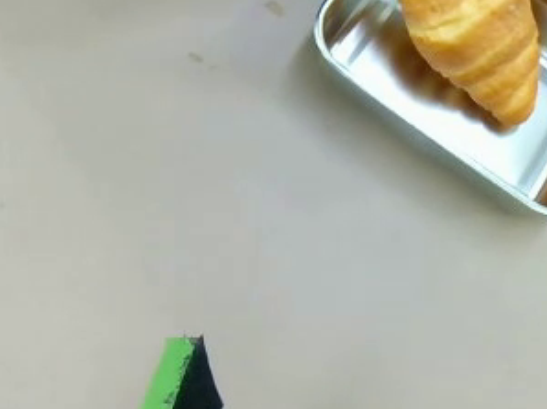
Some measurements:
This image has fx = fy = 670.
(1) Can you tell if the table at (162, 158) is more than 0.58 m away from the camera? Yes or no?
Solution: no
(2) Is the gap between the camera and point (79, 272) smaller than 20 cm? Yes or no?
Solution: no
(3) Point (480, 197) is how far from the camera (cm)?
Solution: ~39.5 cm
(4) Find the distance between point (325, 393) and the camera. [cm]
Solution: ~37.2 cm
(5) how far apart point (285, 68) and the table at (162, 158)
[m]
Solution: ~0.092 m
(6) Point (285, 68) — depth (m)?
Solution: ~0.400 m
